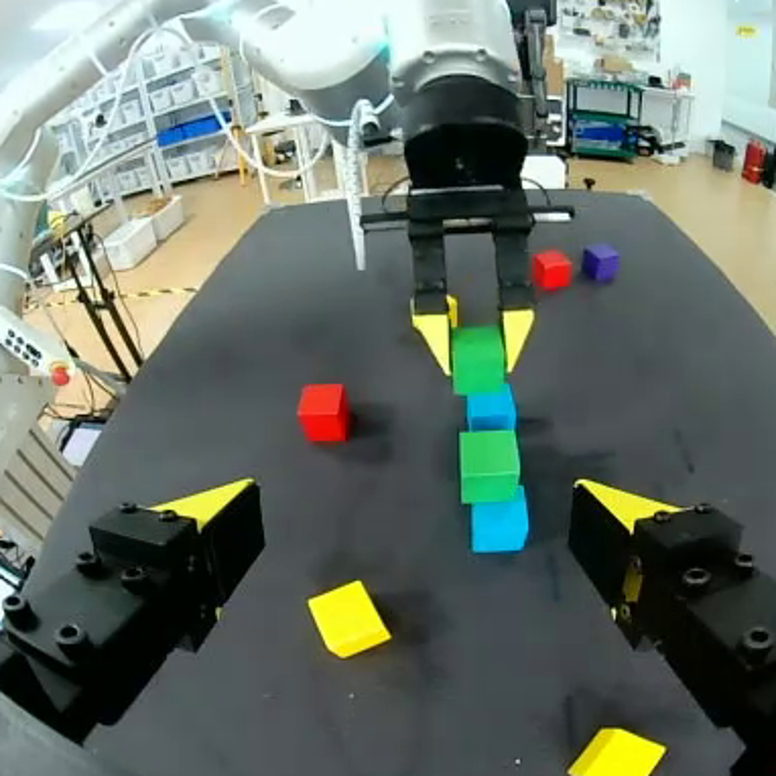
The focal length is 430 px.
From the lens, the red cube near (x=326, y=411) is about 0.288 m away.
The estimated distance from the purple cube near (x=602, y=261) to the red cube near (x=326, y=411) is 0.330 m.
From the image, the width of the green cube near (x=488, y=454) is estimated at 0.030 m.
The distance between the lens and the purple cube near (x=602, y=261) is 0.440 m.
